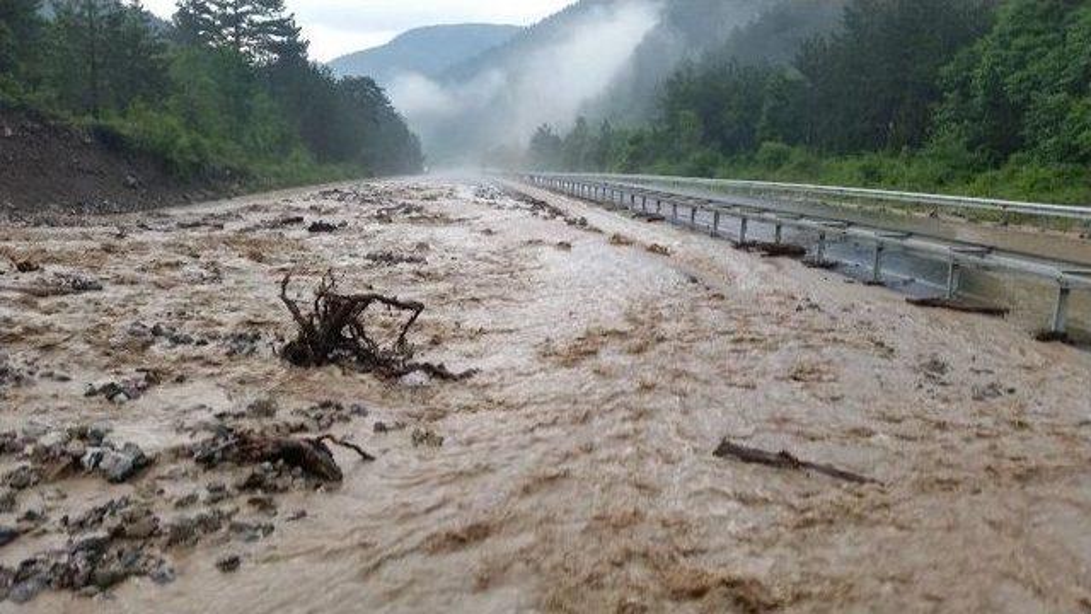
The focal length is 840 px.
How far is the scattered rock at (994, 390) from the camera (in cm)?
699.0
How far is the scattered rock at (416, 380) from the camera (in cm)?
734.0
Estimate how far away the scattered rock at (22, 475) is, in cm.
496.1
